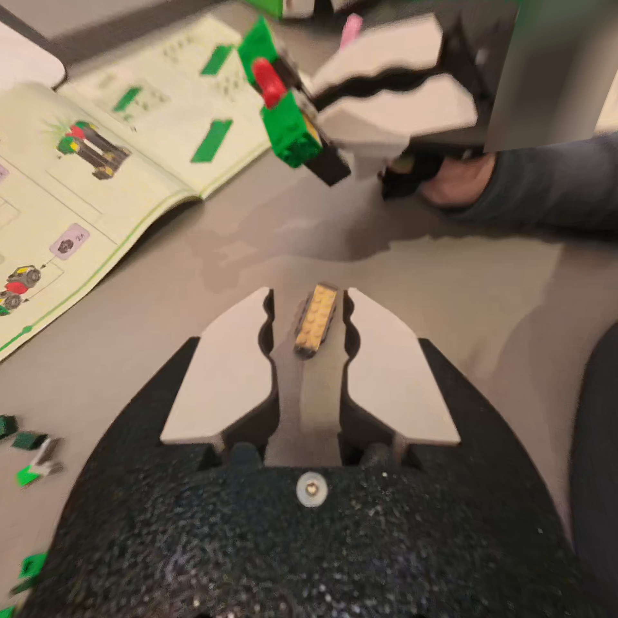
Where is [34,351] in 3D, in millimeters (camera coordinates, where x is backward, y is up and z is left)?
(-163, -27, 172)

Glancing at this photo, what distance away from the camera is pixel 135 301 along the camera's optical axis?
183mm

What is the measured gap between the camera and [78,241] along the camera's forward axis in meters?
0.19

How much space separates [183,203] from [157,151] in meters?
0.06

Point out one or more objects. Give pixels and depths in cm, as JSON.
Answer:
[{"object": "studded tan brick", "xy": [317, 319], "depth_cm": 18.4}]

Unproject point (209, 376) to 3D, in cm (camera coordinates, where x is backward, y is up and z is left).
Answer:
(-7.8, -2.0, 3.0)

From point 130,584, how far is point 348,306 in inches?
4.08

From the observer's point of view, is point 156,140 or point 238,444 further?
point 156,140

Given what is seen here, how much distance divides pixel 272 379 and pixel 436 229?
0.24 meters

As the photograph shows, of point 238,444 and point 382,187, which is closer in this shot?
point 238,444

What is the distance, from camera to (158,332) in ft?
0.58

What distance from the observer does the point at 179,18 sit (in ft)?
0.99

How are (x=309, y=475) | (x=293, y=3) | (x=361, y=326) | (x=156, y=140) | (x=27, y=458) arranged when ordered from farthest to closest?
(x=293, y=3) > (x=156, y=140) > (x=27, y=458) > (x=361, y=326) > (x=309, y=475)

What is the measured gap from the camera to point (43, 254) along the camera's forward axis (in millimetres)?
183

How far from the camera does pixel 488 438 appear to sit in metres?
0.06

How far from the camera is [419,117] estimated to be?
13.5cm

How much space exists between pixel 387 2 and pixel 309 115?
0.48m

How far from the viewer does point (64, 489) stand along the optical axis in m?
0.14
